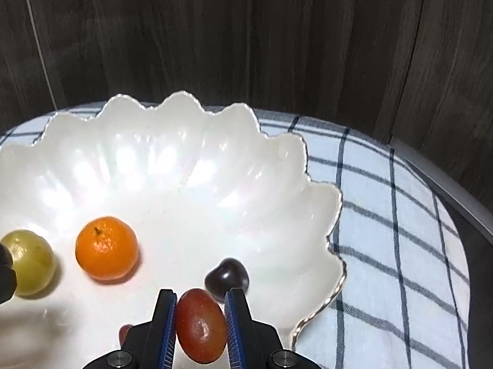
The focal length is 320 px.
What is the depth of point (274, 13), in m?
0.53
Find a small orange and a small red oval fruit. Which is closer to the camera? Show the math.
Small orange: pixel (105, 244), depth ≈ 20.8 cm
Small red oval fruit: pixel (200, 319), depth ≈ 11.2 cm
Comparison: 11.2 < 20.8
Closer: small red oval fruit
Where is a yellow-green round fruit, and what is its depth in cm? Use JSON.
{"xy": [33, 258], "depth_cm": 19.6}
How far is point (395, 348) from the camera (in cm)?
17.5
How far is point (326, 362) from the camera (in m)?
0.18
